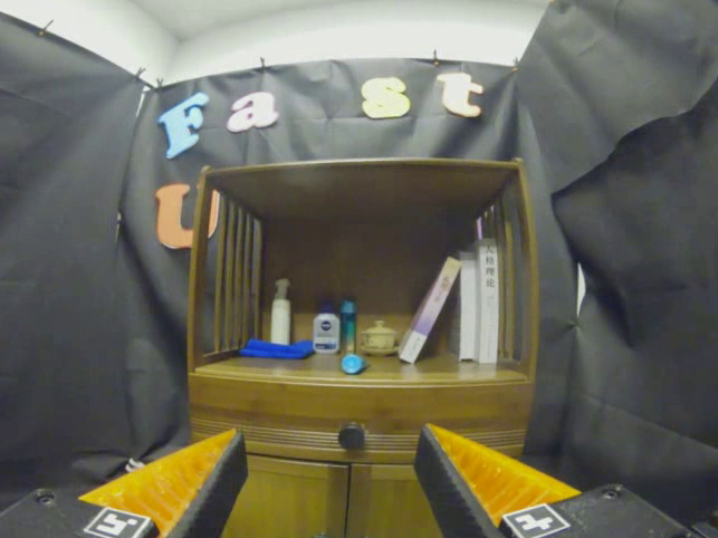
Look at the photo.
* **the brown wooden cabinet seen at column 361, row 510 z-depth:** 453 mm
* **camera-nearest of the blue cloth seen at column 276, row 349 and the dark round knob seen at column 351, row 435:** The dark round knob
* **viewer distance to point column 117, row 195:** 1193 mm
* **how much farther point column 619, row 314 is than point column 184, row 515:** 810 mm
* **point column 344, row 458 or point column 417, row 56 nearer camera:** Point column 344, row 458
* **farther object (point column 251, row 237 | point column 124, row 353):** Point column 124, row 353
* **Euclidean the brown wooden cabinet seen at column 361, row 510–the dark round knob seen at column 351, row 435:** 182 mm
